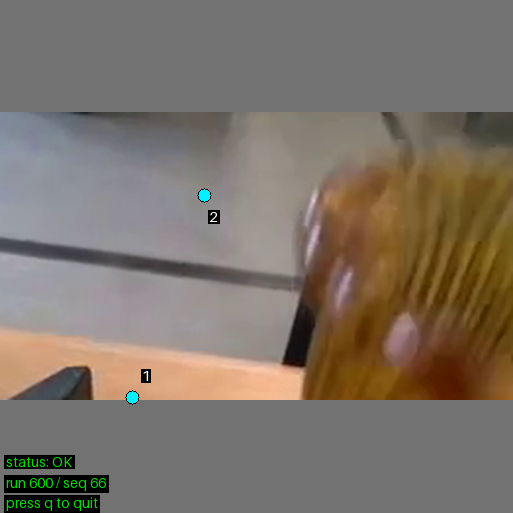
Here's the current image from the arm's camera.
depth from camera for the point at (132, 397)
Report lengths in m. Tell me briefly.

I'd estimate 0.15 metres.

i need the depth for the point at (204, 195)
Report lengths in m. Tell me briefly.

Somewhere near 2.12 metres.

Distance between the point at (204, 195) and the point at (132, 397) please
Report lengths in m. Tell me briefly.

roughly 1.99 metres

